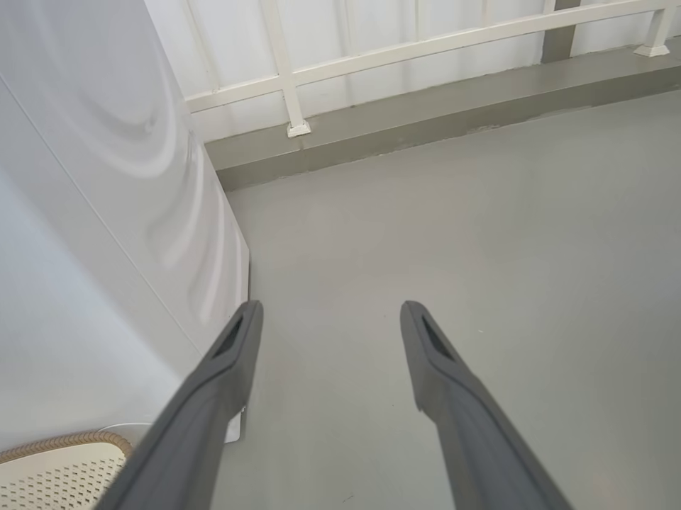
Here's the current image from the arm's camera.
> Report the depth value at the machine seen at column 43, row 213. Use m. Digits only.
0.201
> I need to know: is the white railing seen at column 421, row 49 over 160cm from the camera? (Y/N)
N.
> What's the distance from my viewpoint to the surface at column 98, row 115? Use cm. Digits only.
27.5
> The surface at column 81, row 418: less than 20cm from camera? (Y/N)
N.
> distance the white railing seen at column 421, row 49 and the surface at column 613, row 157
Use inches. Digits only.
20.9
